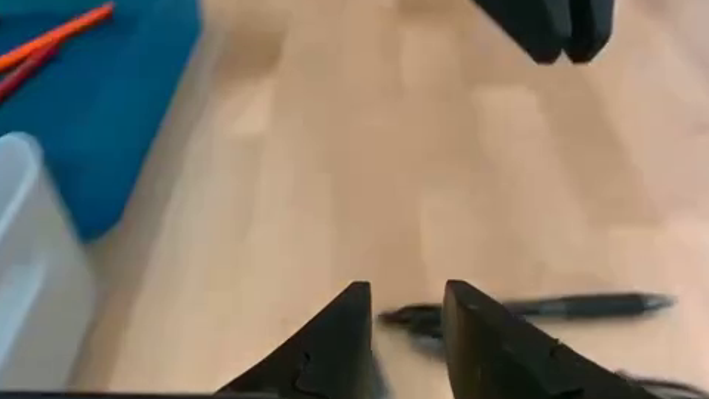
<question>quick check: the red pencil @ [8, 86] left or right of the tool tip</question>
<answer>left</answer>
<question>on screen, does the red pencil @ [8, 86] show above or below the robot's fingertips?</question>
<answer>above</answer>
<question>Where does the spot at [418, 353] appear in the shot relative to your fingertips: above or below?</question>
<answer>below</answer>
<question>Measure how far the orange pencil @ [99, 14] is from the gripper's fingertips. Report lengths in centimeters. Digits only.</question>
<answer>39.3</answer>
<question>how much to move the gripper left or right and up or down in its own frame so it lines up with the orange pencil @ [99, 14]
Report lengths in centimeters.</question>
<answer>left by 22.3, up by 8.0</answer>
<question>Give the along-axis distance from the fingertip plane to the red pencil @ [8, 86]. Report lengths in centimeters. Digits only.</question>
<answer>23.1</answer>
